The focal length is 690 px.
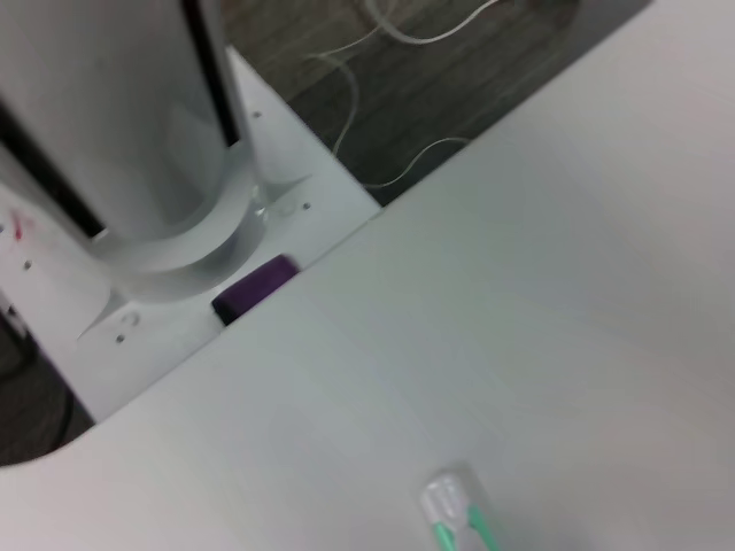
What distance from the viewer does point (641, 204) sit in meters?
0.28

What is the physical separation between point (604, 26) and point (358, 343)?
115.9 cm

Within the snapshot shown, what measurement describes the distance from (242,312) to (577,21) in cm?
85.1

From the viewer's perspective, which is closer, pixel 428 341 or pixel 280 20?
pixel 428 341

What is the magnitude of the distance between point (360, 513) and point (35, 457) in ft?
2.93

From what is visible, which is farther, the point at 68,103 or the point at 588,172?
the point at 68,103

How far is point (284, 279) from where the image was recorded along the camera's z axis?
803 mm

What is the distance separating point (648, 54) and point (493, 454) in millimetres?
187

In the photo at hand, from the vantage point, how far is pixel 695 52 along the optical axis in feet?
1.00

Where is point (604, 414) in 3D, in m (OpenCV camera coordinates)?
(0.082, 0.049, 0.250)

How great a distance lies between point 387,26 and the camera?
4.061ft

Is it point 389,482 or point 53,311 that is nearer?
point 389,482

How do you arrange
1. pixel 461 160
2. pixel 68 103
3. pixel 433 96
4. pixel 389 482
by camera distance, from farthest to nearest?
1. pixel 433 96
2. pixel 68 103
3. pixel 461 160
4. pixel 389 482

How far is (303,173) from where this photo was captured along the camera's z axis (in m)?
0.86

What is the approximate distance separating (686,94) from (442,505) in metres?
0.20

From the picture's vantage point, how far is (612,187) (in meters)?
0.28

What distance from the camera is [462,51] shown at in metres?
1.23

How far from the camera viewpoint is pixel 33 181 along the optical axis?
53.6 centimetres

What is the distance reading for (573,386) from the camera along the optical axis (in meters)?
0.25

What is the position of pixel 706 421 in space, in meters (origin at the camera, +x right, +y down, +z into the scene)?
(0.118, 0.051, 0.250)

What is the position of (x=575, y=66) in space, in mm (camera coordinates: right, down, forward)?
(86, -91, 302)

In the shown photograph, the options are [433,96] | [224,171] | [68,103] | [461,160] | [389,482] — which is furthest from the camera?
[433,96]
